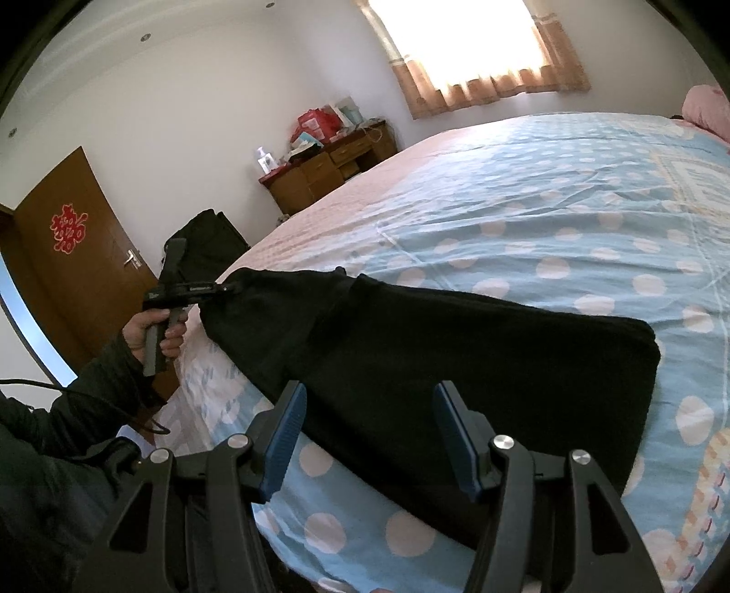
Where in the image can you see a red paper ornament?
(68, 228)

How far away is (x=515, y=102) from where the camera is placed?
1378 mm

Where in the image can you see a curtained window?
(483, 50)

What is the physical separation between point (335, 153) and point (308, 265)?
202.6 cm

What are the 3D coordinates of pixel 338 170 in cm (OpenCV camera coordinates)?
(-23.2, -120.2, 209.9)

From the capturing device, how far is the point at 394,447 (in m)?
0.150

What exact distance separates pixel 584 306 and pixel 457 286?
113 millimetres

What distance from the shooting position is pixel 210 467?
0.203 ft

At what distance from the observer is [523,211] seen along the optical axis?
0.919ft

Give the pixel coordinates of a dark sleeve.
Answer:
(91, 397)

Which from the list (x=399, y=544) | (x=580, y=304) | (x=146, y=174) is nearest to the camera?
(x=399, y=544)

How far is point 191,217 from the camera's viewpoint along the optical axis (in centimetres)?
186.0

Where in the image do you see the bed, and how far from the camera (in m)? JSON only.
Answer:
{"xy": [547, 219], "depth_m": 0.248}

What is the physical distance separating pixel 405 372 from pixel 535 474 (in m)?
0.124

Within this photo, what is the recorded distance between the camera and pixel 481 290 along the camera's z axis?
0.219m

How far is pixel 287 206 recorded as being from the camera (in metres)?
2.254

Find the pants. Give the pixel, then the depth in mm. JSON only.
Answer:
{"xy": [456, 365], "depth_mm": 168}

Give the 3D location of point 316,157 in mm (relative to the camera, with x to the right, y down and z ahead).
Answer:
(-396, -1258, 1947)

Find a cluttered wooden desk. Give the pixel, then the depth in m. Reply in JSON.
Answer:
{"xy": [328, 169], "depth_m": 2.037}

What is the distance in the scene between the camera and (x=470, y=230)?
30.2 centimetres

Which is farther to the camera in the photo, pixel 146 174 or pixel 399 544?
pixel 146 174

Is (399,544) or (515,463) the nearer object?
(515,463)

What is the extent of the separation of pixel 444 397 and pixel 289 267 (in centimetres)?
42.1
